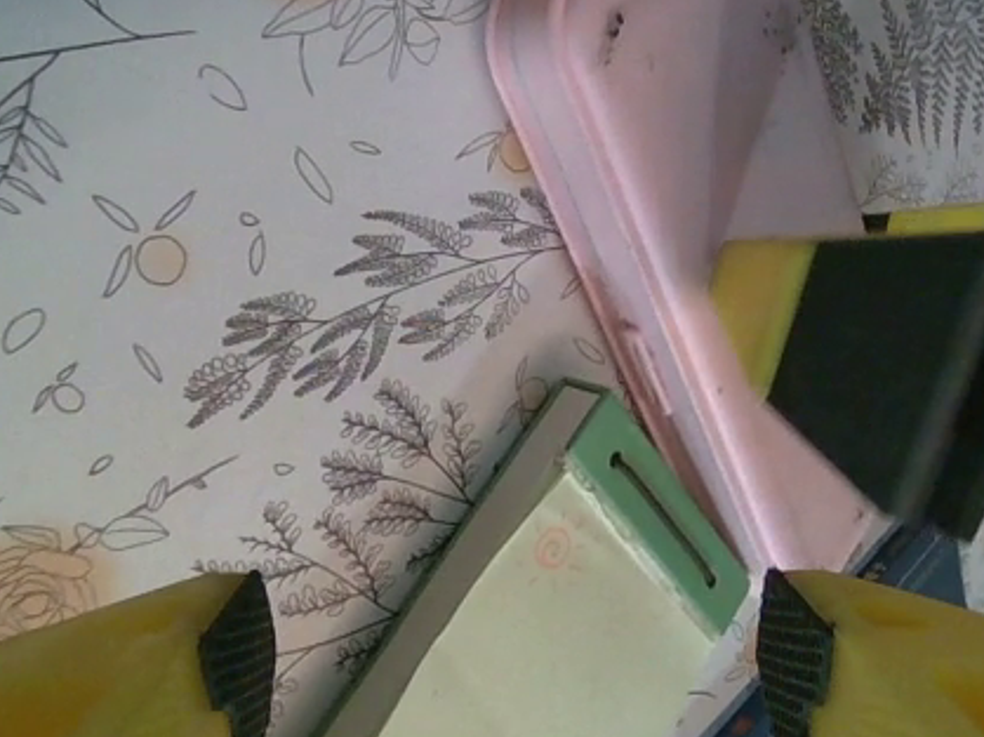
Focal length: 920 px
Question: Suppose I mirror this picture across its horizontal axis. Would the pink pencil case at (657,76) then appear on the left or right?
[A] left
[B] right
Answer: B

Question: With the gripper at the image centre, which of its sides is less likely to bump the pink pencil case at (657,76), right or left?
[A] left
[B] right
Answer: A

